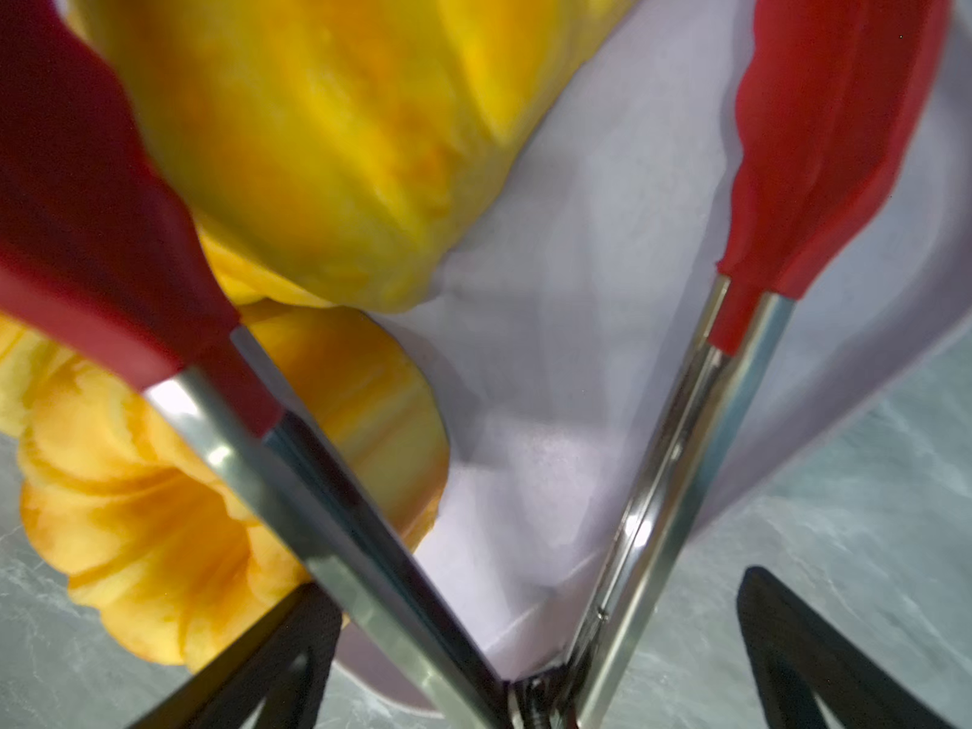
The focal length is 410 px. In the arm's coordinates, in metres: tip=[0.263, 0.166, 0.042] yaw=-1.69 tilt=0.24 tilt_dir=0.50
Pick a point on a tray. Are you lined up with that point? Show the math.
Tray: pixel (547, 338)
Where the gripper would land: (556, 508)
Offset right in the image ≈ -0.003 m
Offset up in the image ≈ 0.050 m
Image right, in the arm's axes = (cos(yaw), sin(yaw)) = (cos(-1.69), sin(-1.69)) = (-0.119, -0.993)
Image up, in the arm's axes = (-sin(yaw), cos(yaw)) = (0.993, -0.119)
Move = offset right × image right + offset up × image up = -0.003 × (-0.119, -0.993) + 0.050 × (0.993, -0.119) = (0.050, -0.003) m
Goal = tip + move = (0.263, 0.166) + (0.050, -0.003) = (0.313, 0.163) m
Distance to move = √(0.050² + (-0.003)²) = 0.050 m
Lined up (within 0.02 m)? 0.050 ≥ 0.02, so no
